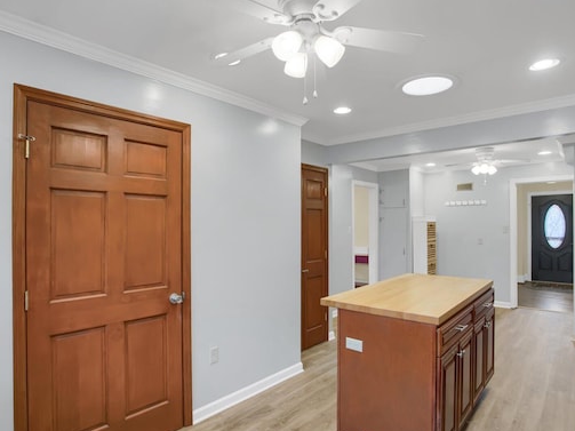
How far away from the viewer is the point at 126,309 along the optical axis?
2.29 m

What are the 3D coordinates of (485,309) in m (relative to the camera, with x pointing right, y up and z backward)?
(1.56, -0.74, -2.97)

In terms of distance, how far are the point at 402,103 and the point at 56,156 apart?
8.72 feet

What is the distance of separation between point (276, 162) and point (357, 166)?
281cm

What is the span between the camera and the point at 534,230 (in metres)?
9.07

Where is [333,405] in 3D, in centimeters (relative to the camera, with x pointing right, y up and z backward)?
(37, -155, -300)

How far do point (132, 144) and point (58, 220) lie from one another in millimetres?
649

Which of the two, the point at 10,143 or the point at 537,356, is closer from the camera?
the point at 10,143

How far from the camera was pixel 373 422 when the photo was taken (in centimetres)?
232

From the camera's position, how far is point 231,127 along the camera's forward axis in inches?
118

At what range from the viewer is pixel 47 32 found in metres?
1.95

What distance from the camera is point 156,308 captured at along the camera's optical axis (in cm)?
245

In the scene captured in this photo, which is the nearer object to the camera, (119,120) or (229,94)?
(119,120)

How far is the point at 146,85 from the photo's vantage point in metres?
2.45

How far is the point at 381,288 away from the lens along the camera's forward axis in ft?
9.53

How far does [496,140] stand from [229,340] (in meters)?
2.95

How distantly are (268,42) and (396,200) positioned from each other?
5.33 meters

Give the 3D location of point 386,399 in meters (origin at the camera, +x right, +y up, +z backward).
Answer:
(0.60, -1.12, -2.25)

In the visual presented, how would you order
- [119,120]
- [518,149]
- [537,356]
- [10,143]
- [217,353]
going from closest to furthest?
[10,143] < [119,120] < [217,353] < [537,356] < [518,149]

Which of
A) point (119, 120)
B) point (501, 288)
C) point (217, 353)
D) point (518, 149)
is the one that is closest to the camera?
point (119, 120)

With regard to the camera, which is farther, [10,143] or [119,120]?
[119,120]

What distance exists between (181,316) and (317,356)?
207 centimetres

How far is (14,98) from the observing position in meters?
1.86
